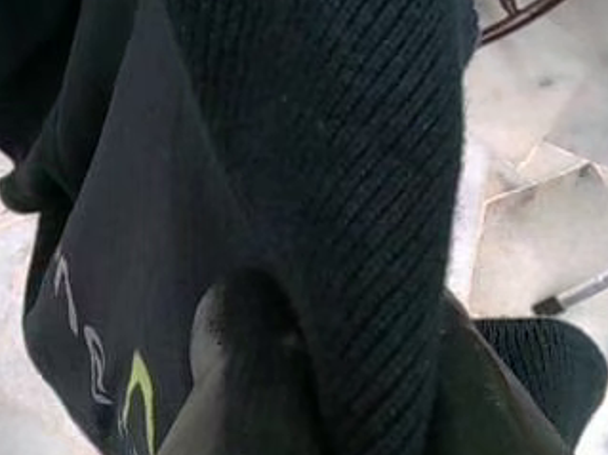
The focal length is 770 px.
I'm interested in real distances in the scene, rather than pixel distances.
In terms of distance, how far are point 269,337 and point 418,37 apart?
0.028 m

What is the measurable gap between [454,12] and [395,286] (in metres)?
0.023

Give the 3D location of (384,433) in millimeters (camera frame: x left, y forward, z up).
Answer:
(-6, 59, -16)

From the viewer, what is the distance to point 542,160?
114.2cm

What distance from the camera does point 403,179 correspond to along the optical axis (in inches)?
2.46

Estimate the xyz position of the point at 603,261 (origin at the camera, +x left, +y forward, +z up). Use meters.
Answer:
(-0.404, 1.091, -0.048)

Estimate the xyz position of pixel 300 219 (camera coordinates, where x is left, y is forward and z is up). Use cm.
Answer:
(0.0, 6.5, 0.1)

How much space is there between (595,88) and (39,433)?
96.7 cm

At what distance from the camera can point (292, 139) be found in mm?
66

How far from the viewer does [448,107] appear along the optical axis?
63mm

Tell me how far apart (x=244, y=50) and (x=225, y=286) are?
23mm

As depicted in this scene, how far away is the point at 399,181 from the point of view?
0.062 m

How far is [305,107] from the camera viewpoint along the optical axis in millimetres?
65

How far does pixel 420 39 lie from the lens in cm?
6.3

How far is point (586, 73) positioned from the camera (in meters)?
1.256

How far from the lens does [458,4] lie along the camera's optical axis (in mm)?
67
